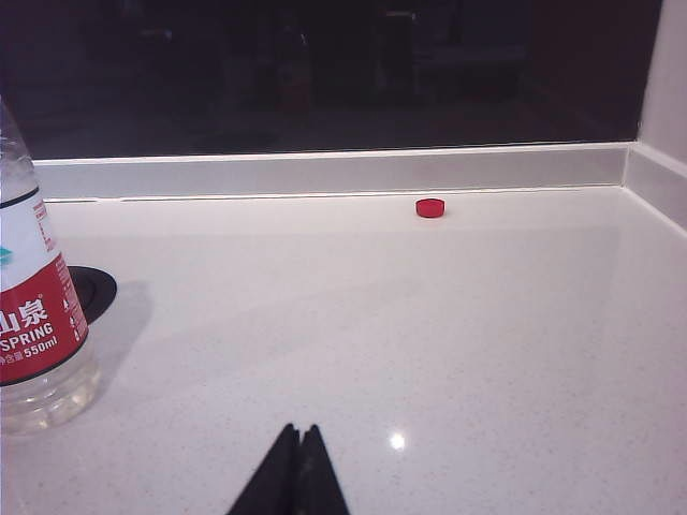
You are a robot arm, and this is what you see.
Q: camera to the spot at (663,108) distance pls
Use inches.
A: 22.9 inches from the camera.
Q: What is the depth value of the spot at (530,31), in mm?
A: 595 millimetres, roughly.
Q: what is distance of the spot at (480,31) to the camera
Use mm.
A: That's 597 millimetres.
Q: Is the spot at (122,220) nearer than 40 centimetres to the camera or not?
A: No
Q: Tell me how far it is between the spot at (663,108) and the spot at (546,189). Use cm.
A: roughly 15.7 centimetres
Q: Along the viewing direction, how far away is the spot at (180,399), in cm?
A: Looks like 29.0 centimetres.
